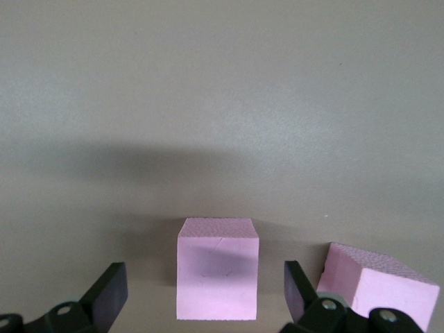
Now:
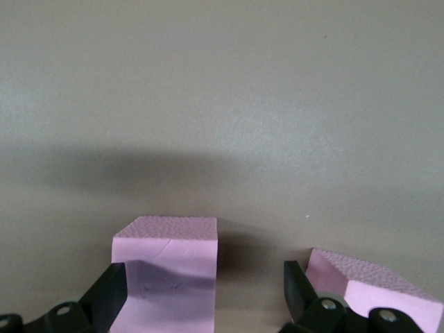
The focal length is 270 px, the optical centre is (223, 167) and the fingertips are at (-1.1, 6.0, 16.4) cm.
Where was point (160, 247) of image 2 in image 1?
[215, 244]
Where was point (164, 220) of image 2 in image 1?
[209, 221]
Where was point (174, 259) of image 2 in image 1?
[225, 253]
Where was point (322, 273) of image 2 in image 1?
[340, 263]
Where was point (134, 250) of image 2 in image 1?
[194, 247]
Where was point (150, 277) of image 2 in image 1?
[207, 267]
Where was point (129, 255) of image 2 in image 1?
[190, 250]
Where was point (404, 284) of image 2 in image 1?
[408, 271]
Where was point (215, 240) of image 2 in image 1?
[257, 237]
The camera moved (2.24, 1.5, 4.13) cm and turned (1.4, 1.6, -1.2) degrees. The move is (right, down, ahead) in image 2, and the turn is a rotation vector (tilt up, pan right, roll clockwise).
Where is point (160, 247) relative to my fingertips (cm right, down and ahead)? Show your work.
Match in image 1: (215, 244)
Lens distortion: small
With the camera's turn undone = (215, 244) rotated by (-1.4, -1.6, 1.2) degrees = (206, 251)
Parallax in x = 206 − 160 = 46 px
Pixels from centre = 206 − 223 = -17 px
Depth = (focal length × move right − pixels from centre × move ahead) ÷ parallax = (270 × 2.24 − (-17) × 4.13) ÷ 46 = (604.8 − (-70.21)) ÷ 46 = 675.01 ÷ 46 = 14.7 cm
Right of the camera = (x − centre x) × depth ÷ focal length = (160 − 223) × 14.7 ÷ 270 = -3.4 cm
Down from the camera = (y − centre y) × depth ÷ focal length = (247 − 167) × 14.7 ÷ 270 = 4.4 cm
Offset = (right, down, depth) − fingertips = (-3.4, 4.4, 14.7) − (-1.1, 6.0, 16.4) = (-2.3, -1.6, -1.7) cm
Would the fingertips close on that exact spot? maybe
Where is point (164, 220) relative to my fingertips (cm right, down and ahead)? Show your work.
Match in image 1: (209, 221)
Lens distortion: small
With the camera's turn undone = (209, 221) rotated by (-1.4, -1.6, 1.2) degrees = (200, 228)
Parallax in x = 200 − 164 = 36 px
Pixels from centre = 200 − 223 = -23 px
Depth = (focal length × move right − pixels from centre × move ahead) ÷ parallax = (270 × 2.24 − (-23) × 4.13) ÷ 36 = (604.8 − (-94.99)) ÷ 36 = 699.79 ÷ 36 = 19.4 cm
Right of the camera = (x − centre x) × depth ÷ focal length = (164 − 223) × 19.4 ÷ 270 = -4.2 cm
Down from the camera = (y − centre y) × depth ÷ focal length = (220 − 167) × 19.4 ÷ 270 = 3.8 cm
Offset = (right, down, depth) − fingertips = (-4.2, 3.8, 19.4) − (-1.1, 6.0, 16.4) = (-3.1, -2.2, 3.0) cm
Would the fingertips close on that exact spot? no
